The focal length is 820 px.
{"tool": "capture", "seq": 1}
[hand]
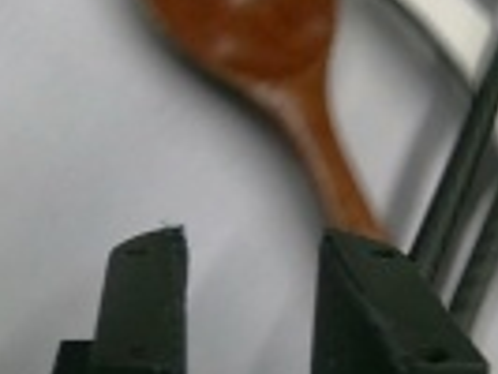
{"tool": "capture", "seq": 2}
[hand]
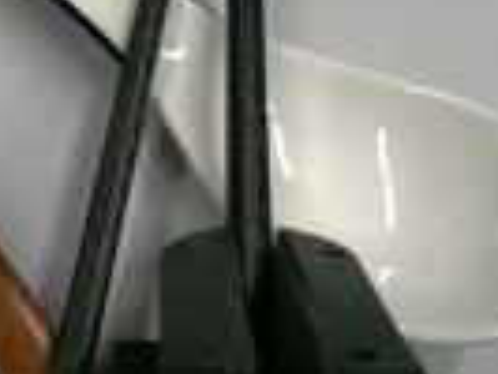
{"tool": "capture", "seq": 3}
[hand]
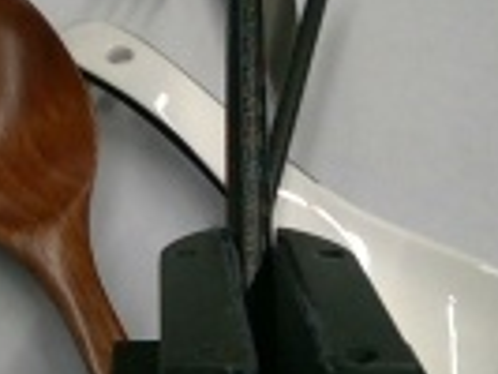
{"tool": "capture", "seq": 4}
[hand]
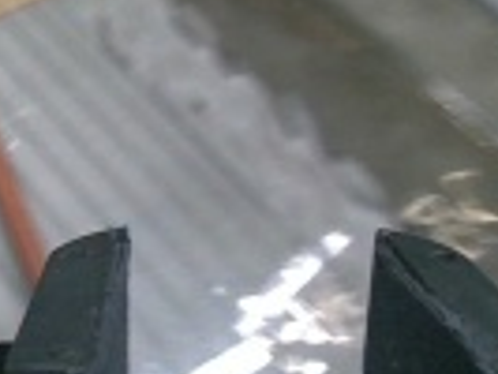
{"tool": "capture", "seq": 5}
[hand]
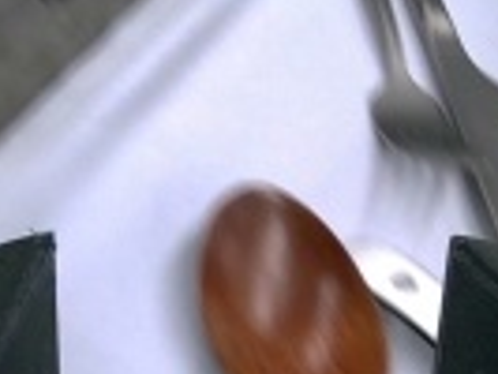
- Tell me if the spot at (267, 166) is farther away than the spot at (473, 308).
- yes
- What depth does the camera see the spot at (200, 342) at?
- 19.9 cm
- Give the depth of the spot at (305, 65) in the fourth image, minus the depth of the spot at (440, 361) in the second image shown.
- 6.2 cm
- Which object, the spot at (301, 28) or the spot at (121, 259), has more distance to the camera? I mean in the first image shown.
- the spot at (301, 28)
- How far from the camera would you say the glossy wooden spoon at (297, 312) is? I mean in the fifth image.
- 19.3 cm
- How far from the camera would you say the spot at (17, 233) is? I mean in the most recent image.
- 21.1 cm
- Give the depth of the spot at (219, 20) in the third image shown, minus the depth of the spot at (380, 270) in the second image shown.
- 9.5 cm
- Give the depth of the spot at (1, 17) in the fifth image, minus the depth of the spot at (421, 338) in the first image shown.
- 12.7 cm
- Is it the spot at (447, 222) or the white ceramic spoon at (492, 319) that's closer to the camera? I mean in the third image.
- the white ceramic spoon at (492, 319)
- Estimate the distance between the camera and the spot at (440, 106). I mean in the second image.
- 13.0 cm
